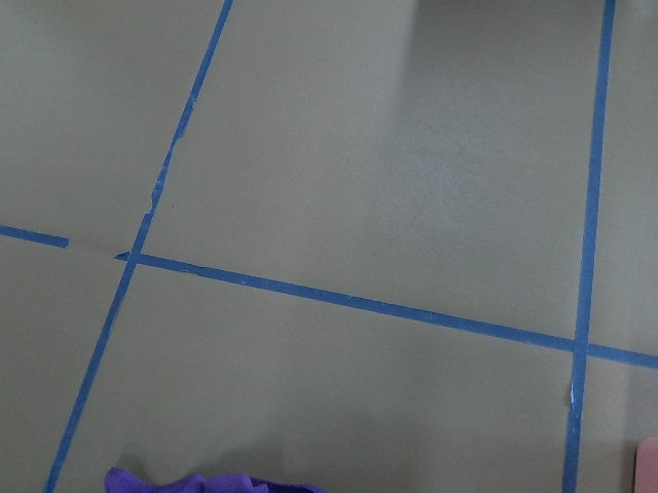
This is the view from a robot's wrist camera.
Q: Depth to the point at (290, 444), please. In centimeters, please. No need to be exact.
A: I'd estimate 38 centimeters.
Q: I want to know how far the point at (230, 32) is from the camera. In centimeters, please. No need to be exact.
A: Roughly 52 centimeters from the viewpoint.
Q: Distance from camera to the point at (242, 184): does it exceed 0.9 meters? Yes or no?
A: no
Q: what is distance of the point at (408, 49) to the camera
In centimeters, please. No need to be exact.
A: 48 centimeters.
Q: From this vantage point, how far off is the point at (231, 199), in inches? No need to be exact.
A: 18 inches from the camera.
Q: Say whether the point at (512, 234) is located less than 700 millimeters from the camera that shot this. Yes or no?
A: yes
